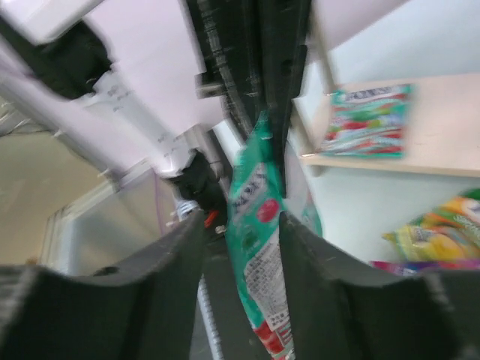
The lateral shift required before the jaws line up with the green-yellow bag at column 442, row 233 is 0.27 metres right.
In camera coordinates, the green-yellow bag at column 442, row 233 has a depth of 0.39 metres.
